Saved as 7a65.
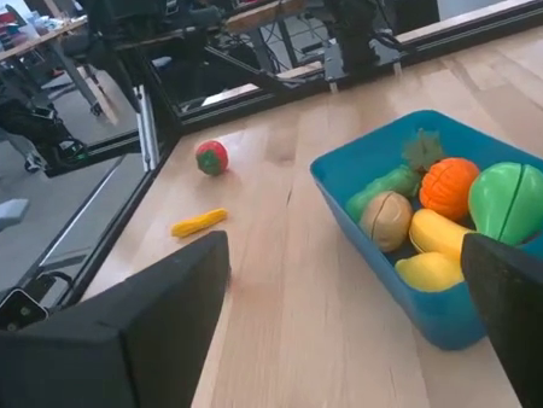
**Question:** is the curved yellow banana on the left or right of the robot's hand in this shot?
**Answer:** Left

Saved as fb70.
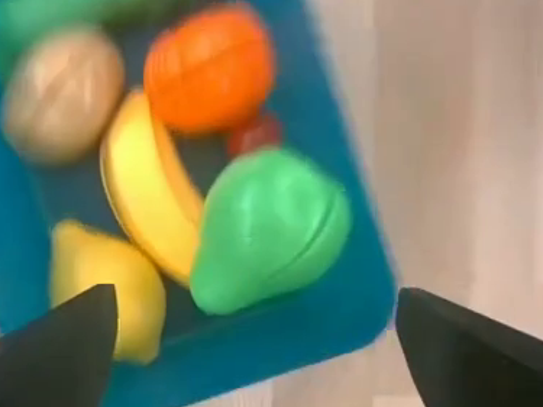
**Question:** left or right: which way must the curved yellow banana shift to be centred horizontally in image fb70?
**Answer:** Right

